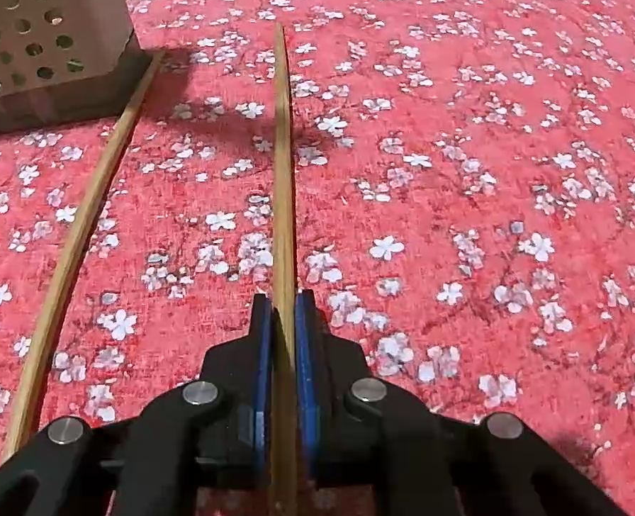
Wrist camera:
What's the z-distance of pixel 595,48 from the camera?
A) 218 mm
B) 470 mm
A)
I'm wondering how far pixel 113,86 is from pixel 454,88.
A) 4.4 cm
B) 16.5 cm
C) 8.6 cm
B)
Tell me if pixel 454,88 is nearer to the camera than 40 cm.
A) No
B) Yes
B)
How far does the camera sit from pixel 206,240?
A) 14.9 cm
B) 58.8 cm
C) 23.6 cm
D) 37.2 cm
A)
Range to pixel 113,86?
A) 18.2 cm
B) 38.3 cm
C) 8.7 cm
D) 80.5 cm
A)
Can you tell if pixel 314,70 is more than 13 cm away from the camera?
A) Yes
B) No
A)
